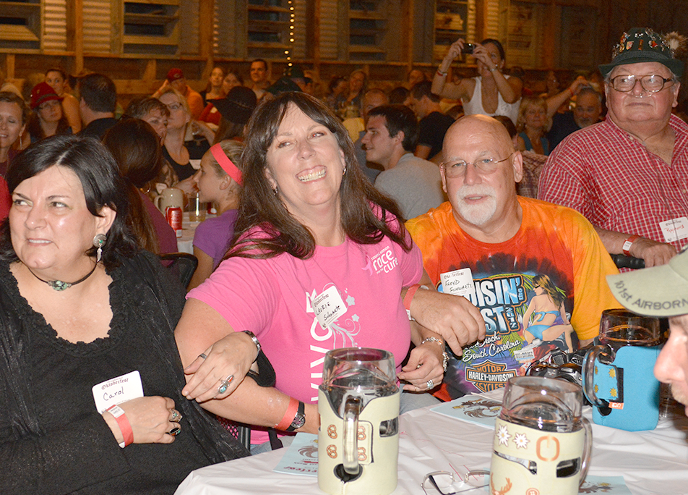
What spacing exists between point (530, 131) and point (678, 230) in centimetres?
458

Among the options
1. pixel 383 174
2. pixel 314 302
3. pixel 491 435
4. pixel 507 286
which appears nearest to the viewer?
pixel 491 435

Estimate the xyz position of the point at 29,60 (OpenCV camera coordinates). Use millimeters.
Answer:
(-3956, -2354, 9701)

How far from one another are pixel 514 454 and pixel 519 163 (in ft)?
5.27

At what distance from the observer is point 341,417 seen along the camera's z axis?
126 centimetres

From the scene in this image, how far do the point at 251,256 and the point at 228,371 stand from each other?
1.38 feet

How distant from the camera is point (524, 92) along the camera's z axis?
10.2m

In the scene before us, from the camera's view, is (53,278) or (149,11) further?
(149,11)

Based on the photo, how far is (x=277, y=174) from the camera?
2090 millimetres

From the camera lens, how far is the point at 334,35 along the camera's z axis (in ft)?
40.7

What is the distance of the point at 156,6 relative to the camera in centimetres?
1070

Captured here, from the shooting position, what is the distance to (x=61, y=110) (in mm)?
7027

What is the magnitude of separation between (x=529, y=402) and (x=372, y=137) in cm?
426

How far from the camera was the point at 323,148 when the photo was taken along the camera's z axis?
6.93 ft

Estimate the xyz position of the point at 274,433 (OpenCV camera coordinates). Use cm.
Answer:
(-18, 48, 202)

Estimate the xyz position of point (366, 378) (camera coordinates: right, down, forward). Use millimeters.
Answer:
(40, 229, 1362)

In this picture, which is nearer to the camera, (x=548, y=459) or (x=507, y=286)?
(x=548, y=459)

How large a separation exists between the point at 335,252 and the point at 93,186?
64 cm

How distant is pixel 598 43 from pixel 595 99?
32.1 feet

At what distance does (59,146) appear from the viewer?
183cm

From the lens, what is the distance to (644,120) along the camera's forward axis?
3293 mm

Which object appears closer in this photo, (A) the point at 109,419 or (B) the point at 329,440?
(B) the point at 329,440

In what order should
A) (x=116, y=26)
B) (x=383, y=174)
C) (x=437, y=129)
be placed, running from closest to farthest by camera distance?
(x=383, y=174) → (x=437, y=129) → (x=116, y=26)
